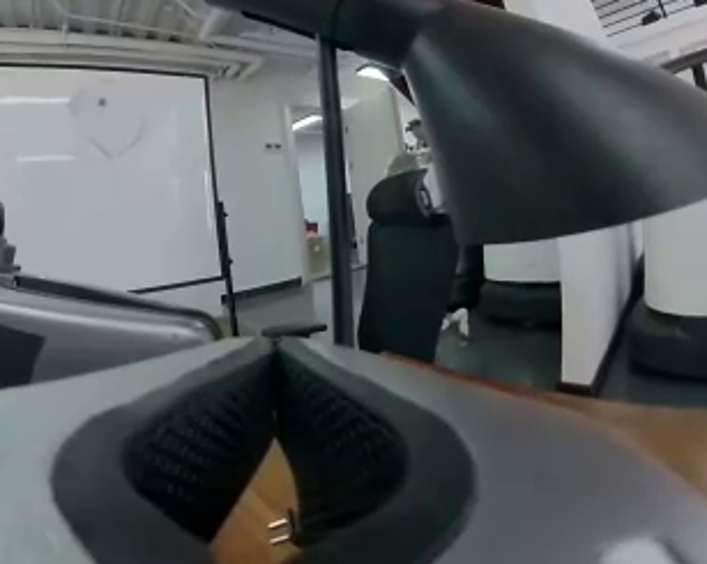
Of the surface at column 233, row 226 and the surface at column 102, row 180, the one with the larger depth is the surface at column 233, row 226.
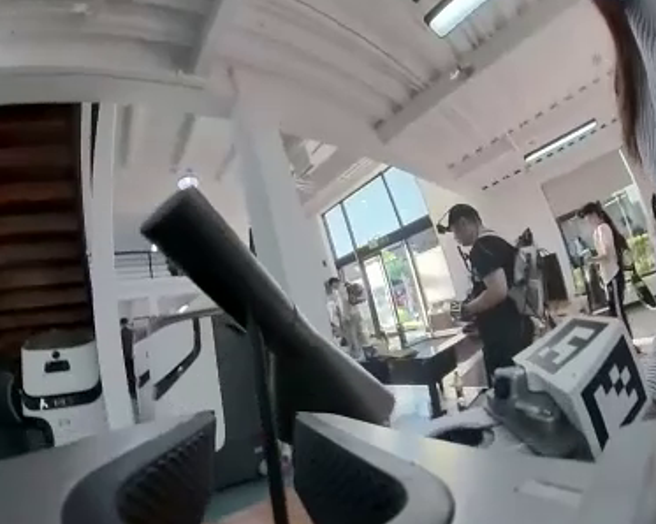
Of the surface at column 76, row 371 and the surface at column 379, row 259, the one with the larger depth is the surface at column 379, row 259.
